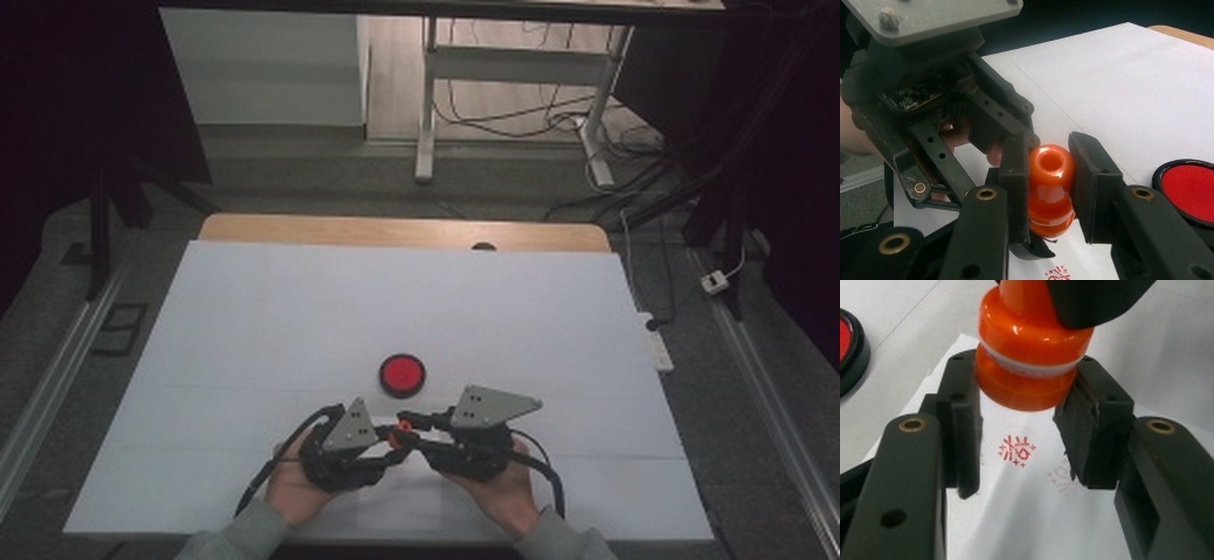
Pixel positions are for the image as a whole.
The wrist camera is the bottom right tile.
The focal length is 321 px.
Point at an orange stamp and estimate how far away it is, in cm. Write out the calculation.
Pixel: (1027, 357)
Endpoints: (982, 304), (1087, 345)
Apparent size = √((1087 - 982)² + (345 - 304)²) = 113 px
Real size ≈ 2.6 cm
Distance from the camera = focal length · real size / apparent size = 321 · 2.6 / 113 = 7.4 cm
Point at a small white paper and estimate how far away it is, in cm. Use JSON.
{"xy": [1031, 525], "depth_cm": 13.1}
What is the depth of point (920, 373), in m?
0.17
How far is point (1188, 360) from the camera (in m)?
0.18
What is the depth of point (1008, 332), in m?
0.07
